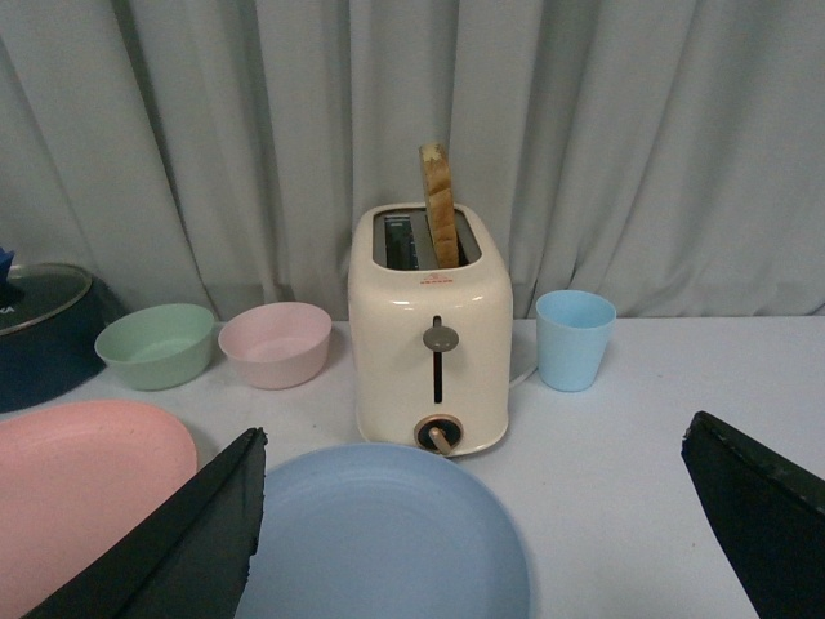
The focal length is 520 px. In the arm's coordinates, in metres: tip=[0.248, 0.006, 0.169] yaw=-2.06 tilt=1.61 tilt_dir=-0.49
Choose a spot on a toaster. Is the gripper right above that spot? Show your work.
Toaster: pixel (431, 328)
Spot straight below the gripper: below the image
Error right in the image ≈ 0.001 m
Error up in the image ≈ 0.230 m
Image right, in the arm's axes = (cos(yaw), sin(yaw)) = (cos(-2.06), sin(-2.06)) = (-0.470, -0.883)
Image up, in the arm's axes = (-sin(yaw), cos(yaw)) = (0.883, -0.470)
Move = error right · image right + error up · image up = 0.001 · (-0.470, -0.883) + 0.230 · (0.883, -0.470) = (0.203, -0.109) m
Target = tip + move = (0.248, 0.006) + (0.203, -0.109) = (0.451, -0.103) m
Distance to move = √(0.203² + (-0.109)²) = 0.230 m
Lined up (within 0.02 m)? 0.230 ≥ 0.02, so no
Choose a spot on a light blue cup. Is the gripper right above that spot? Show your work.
Light blue cup: pixel (562, 360)
Spot straight below the gripper: below the image
Error right in the image ≈ 0.130 m
Error up in the image ≈ 0.340 m
Image right, in the arm's axes = (cos(yaw), sin(yaw)) = (cos(-2.06), sin(-2.06)) = (-0.470, -0.883)
Image up, in the arm's axes = (-sin(yaw), cos(yaw)) = (0.883, -0.470)
Move = error right · image right + error up · image up = 0.130 · (-0.470, -0.883) + 0.340 · (0.883, -0.470) = (0.239, -0.275) m
Target = tip + move = (0.248, 0.006) + (0.239, -0.275) = (0.487, -0.269) m
Distance to move = √(0.239² + (-0.275)²) = 0.364 m
Lined up (within 0.02 m)? 0.364 ≥ 0.02, so no
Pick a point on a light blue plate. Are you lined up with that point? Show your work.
Light blue plate: pixel (377, 529)
Spot straight below the gripper: below the image
Error right in the image ≈ -0.041 m
Error up in the image ≈ 0.180 m
Image right, in the arm's axes = (cos(yaw), sin(yaw)) = (cos(-2.06), sin(-2.06)) = (-0.470, -0.883)
Image up, in the arm's axes = (-sin(yaw), cos(yaw)) = (0.883, -0.470)
Move = error right · image right + error up · image up = -0.041 · (-0.470, -0.883) + 0.180 · (0.883, -0.470) = (0.178, -0.048) m
Target = tip + move = (0.248, 0.006) + (0.178, -0.048) = (0.426, -0.042) m
Distance to move = √(0.178² + (-0.048)²) = 0.184 m
Lined up (within 0.02 m)? 0.184 ≥ 0.02, so no
